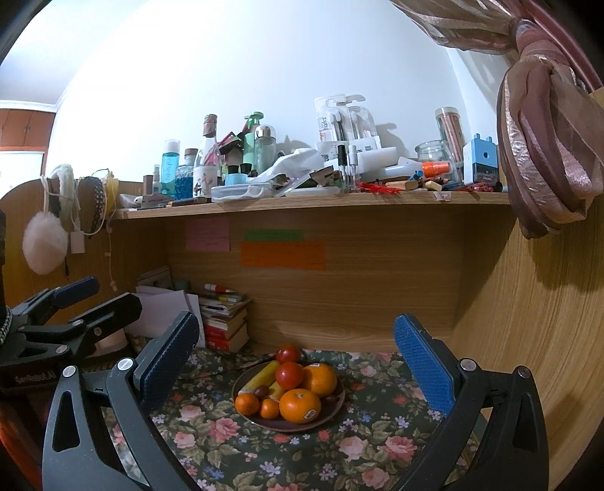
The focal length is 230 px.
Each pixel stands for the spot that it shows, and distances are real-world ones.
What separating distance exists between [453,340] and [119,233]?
82.9cm

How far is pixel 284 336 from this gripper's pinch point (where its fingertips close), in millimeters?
467

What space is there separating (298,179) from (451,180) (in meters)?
0.223

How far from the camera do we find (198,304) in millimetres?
480

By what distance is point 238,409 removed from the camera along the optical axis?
287mm

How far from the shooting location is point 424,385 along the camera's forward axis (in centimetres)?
7.0

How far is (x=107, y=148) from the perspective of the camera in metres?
0.720

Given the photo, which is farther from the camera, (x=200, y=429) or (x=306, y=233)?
(x=306, y=233)

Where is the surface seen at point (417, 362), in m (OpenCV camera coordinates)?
(0.050, 0.046, 0.078)

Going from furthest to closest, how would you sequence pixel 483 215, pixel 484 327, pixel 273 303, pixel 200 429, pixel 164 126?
pixel 164 126
pixel 273 303
pixel 483 215
pixel 484 327
pixel 200 429

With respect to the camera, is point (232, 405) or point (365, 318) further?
point (365, 318)

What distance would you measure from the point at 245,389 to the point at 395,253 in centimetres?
38.9

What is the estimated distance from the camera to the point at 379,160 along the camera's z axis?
1.023ft

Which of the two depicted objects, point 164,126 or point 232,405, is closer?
point 232,405

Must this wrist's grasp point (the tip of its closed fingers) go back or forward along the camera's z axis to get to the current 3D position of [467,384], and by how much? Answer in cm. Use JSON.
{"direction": "back", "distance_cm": 8.0}

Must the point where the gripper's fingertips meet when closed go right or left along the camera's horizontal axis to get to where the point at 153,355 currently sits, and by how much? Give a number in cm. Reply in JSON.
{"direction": "left", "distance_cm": 5.3}

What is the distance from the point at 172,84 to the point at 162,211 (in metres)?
0.598

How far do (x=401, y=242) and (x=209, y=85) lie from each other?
68.8 cm

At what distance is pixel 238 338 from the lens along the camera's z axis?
53.2cm

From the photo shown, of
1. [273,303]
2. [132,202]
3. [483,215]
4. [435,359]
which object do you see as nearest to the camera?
[435,359]

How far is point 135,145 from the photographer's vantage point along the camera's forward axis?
2.153 ft

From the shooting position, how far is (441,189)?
0.789ft

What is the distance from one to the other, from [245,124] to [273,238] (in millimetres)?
270

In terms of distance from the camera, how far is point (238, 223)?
0.555 m

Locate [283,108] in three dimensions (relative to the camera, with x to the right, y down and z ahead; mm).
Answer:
(-28, -347, 495)

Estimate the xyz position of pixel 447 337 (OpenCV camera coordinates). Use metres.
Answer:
(0.360, 0.205, 0.440)

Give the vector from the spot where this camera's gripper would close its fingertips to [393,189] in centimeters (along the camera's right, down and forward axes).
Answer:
(11.3, -10.8, 11.9)
